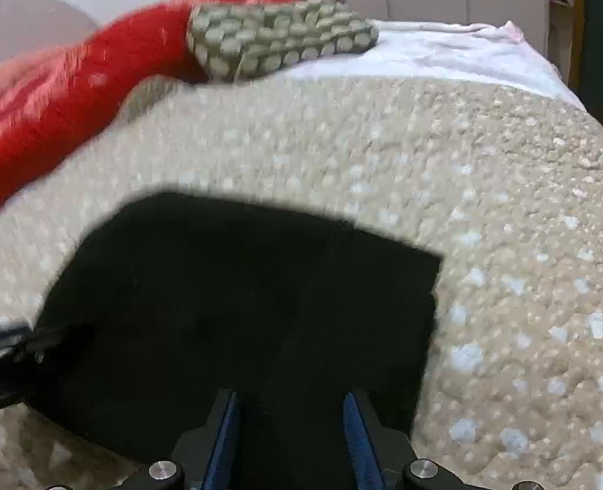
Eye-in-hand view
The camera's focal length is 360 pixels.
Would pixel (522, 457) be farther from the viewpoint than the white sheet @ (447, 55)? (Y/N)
N
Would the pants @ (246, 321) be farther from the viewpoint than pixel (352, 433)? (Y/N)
Y
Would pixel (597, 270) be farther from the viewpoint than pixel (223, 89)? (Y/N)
N
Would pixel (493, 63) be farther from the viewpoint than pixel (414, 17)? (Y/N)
N
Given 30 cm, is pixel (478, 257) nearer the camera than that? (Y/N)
Y
